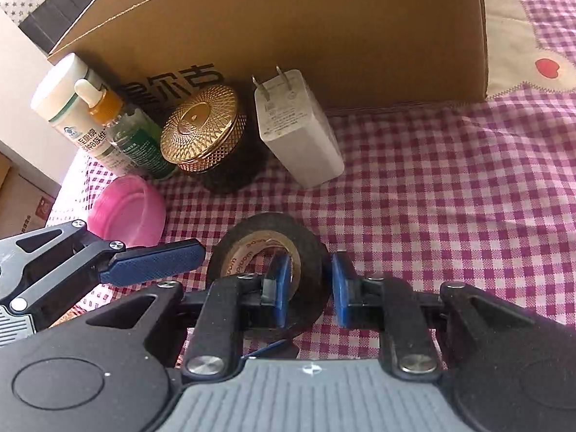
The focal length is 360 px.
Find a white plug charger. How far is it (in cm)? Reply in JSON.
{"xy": [295, 128], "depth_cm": 15.6}
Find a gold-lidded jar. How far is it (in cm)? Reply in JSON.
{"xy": [208, 137], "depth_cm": 18.1}
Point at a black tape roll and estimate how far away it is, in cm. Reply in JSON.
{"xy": [262, 231], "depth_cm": 15.1}
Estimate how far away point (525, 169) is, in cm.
14.6
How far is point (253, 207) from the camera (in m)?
0.20
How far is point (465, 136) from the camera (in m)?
0.17
